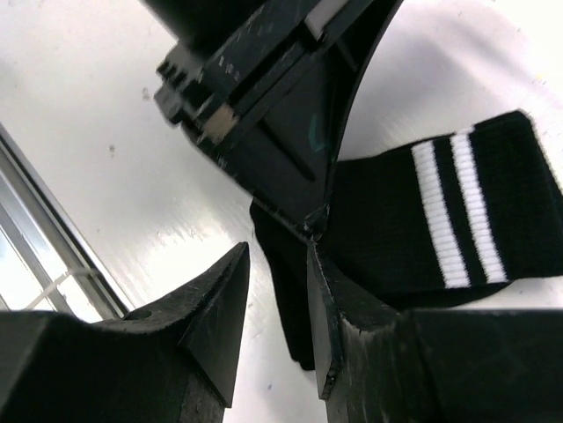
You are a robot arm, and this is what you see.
Depth to pixel (392, 211), please. (in metres) Roughly is fine. Just the number.
0.18
please estimate depth for pixel (208, 25)
(in metres) Roughly is fine. Just the number.
0.10
What's the depth of pixel (291, 180) in this frame in metres? Roughly is fine. Just the number.
0.15
distance from pixel (392, 211) to pixel (461, 183) in metres? Roughly is fine. Just the number.
0.04
does pixel (461, 183) sit closer to the lens than pixel (100, 198) does
Yes
What's the distance to pixel (210, 198) from the camera position in metres? Roughly is fine. Just the number.
0.20
